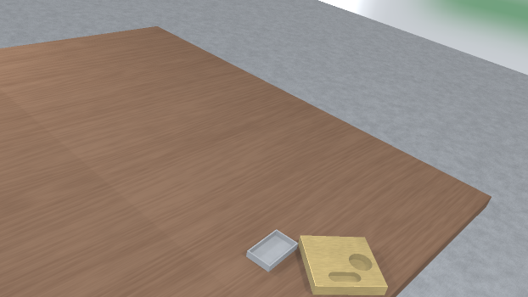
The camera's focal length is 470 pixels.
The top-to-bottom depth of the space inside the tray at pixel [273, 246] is 0.010 m.
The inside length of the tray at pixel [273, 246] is 0.073 m.
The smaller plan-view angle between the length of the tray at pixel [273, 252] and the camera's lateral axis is 52 degrees.
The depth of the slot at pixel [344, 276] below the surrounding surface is 0.008 m.
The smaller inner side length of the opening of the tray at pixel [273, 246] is 0.041 m.
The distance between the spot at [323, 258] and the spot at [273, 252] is 0.080 m.
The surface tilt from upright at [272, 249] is 90 degrees.
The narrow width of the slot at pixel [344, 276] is 0.020 m.
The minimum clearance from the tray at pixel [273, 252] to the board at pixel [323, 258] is 0.005 m.
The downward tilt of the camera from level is 30 degrees.
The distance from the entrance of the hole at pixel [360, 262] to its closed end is 0.013 m.
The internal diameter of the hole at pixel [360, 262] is 0.037 m.
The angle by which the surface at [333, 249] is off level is 0 degrees.
